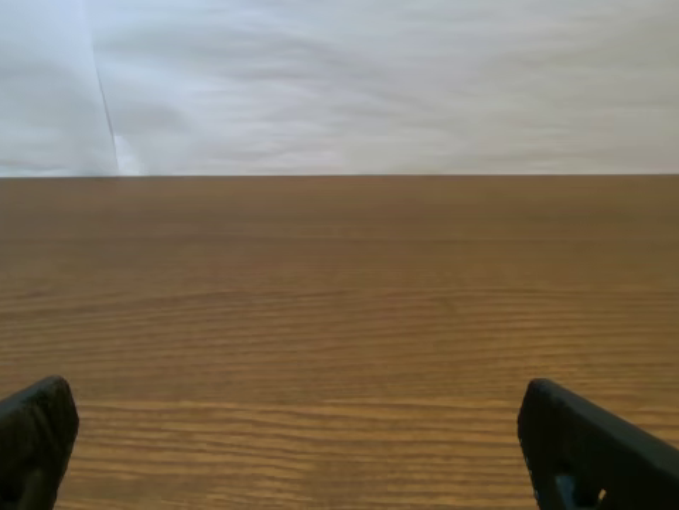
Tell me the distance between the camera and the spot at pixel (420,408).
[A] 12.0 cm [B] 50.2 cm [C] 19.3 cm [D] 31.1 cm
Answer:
[D]
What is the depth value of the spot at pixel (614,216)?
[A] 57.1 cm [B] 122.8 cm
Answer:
[A]
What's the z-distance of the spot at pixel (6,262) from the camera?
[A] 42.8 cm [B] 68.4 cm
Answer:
[A]
